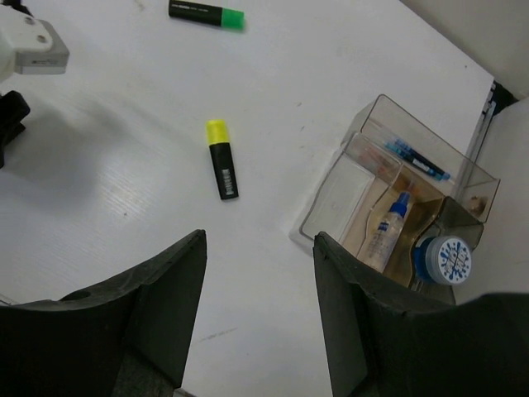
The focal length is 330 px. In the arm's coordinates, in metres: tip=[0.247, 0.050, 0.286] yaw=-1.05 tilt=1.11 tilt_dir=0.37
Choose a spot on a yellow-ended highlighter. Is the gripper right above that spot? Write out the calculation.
Yellow-ended highlighter: pixel (216, 127)
Where the gripper would land: (206, 255)
Gap right in the picture ≈ 0.003 m
Gap up in the picture ≈ 0.163 m
Picture right, in the arm's axes = (cos(yaw), sin(yaw)) = (cos(-1.05), sin(-1.05)) = (0.498, -0.867)
Picture up, in the arm's axes = (-sin(yaw), cos(yaw)) = (0.867, 0.498)
Move = gap right × picture right + gap up × picture up = 0.003 × (0.498, -0.867) + 0.163 × (0.867, 0.498) = (0.143, 0.079) m
New position = tip + move = (0.247, 0.050) + (0.143, 0.079) = (0.390, 0.129) m
Distance to move = √(0.143² + 0.079²) = 0.163 m
Lined up (within 0.02 m)? 0.163 ≥ 0.02, so no
